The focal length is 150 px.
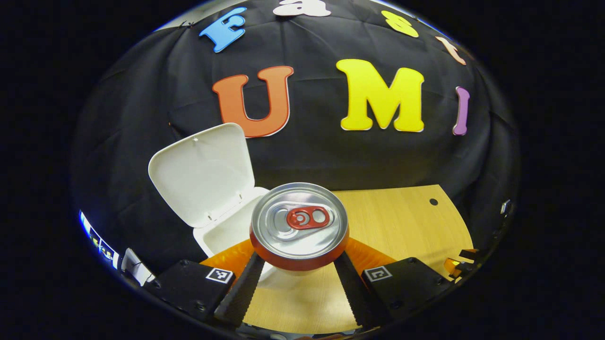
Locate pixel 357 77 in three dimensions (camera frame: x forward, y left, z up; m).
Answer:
(0.367, -0.181, 0.352)

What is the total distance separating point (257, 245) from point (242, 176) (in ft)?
0.79

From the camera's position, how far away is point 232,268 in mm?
76

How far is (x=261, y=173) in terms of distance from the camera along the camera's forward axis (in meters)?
0.61

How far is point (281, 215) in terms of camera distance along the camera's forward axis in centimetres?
9.5

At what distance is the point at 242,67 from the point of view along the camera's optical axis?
388 millimetres

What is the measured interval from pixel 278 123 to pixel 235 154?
0.910 ft

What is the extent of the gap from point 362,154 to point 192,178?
0.53m

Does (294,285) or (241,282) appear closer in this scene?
(241,282)

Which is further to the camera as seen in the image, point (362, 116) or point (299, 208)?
point (362, 116)

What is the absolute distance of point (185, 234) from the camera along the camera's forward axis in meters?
0.61

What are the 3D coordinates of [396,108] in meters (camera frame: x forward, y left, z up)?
(0.403, -0.333, 0.260)

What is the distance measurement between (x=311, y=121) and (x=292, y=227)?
0.46 m

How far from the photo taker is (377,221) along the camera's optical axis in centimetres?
48.7

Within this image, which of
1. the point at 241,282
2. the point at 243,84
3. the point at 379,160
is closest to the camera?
the point at 241,282

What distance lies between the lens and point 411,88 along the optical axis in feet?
1.13

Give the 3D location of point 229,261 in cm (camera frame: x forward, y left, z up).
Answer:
(8.4, 5.2, -7.3)

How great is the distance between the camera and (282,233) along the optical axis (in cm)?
8.9

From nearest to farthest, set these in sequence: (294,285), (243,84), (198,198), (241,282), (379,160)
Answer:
1. (241,282)
2. (198,198)
3. (294,285)
4. (243,84)
5. (379,160)

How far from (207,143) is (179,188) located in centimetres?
10.0

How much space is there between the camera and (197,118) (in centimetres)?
49.6

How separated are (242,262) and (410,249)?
1.788 ft

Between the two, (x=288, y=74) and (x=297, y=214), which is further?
(x=288, y=74)
